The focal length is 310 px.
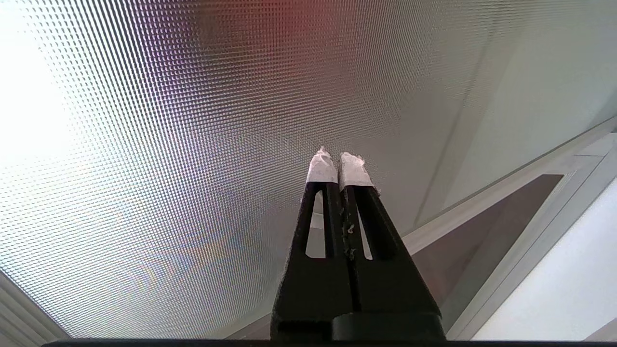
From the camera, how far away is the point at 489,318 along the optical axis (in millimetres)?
689

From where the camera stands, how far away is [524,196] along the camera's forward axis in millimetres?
456

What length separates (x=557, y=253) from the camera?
1.702 ft

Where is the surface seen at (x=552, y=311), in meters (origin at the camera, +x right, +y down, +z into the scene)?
(0.424, 0.240, 0.536)

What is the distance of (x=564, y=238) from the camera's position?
1.656ft

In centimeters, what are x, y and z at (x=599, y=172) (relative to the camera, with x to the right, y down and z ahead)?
(39.4, -0.2, 41.7)

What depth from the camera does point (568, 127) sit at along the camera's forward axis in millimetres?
390

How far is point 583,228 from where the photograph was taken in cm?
47.6

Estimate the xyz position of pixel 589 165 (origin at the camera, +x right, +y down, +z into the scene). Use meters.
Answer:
(0.374, -0.012, 0.410)

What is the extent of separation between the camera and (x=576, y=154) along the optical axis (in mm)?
399

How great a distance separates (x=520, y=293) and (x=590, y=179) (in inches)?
11.36

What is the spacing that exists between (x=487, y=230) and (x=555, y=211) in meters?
0.097

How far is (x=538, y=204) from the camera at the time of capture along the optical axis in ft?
1.518

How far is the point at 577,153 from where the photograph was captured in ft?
1.305

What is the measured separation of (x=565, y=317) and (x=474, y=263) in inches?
6.16
